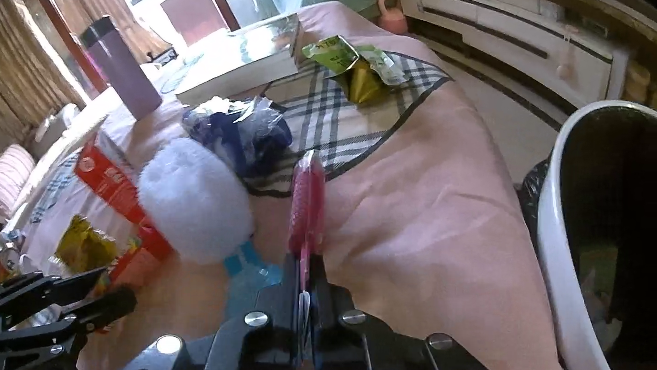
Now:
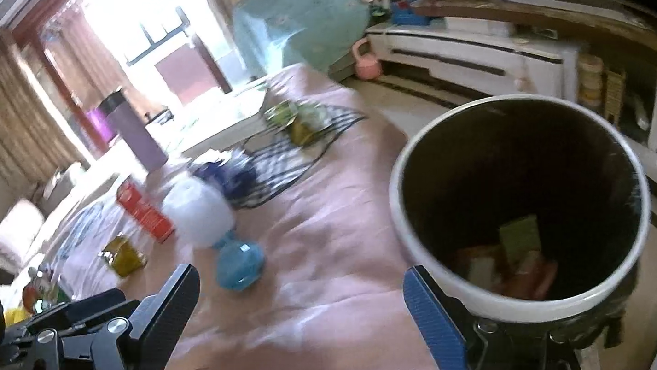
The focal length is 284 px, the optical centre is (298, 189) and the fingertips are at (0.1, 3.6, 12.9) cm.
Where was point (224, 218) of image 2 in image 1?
[236, 215]
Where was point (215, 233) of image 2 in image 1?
[220, 240]
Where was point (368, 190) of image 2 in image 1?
[504, 212]
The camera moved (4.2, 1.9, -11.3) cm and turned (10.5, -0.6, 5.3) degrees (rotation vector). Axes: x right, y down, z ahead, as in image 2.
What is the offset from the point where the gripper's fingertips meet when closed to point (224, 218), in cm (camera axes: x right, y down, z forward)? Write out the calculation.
Same point in image 1: (236, 215)
Lens distortion: small
With the camera's turn undone = (236, 215) rotated by (-10.5, 0.6, -5.3) degrees = (242, 275)
Disparity in y = 275 - 218 = 57 px
Pixels from centre = 275 - 189 = 86 px
Depth = (focal length * move down - pixels from centre * move ahead) / disparity = (284 * 1.9 - 86 * (-11.3)) / 57 = (539.6 - (-971.8)) / 57 = 1511.4 / 57 = 26.5 cm
Right of the camera ~ -7.1 cm
Down from the camera ~ 2.8 cm
From the fingertips = (right, down, depth) - fingertips = (-7.1, 2.8, 26.5) - (0.1, 3.6, 12.9) = (-7.2, -0.8, 13.6) cm
Would closing now pinch that exact spot? no
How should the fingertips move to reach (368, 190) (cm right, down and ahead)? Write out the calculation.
Same point in image 1: (504, 212)
Lens distortion: too large to triangulate
Estimated depth ~ 21.6 cm
Right of the camera = (x - centre x) * depth / focal length = (368 - 298) * 21.6 / 284 = 5.3 cm
Down from the camera = (y - centre y) * depth / focal length = (190 - 189) * 21.6 / 284 = 0.1 cm
From the fingertips = (right, down, depth) - fingertips = (5.3, 0.1, 21.6) - (0.1, 3.6, 12.9) = (5.2, -3.5, 8.7) cm
Would closing now pinch that exact spot? no
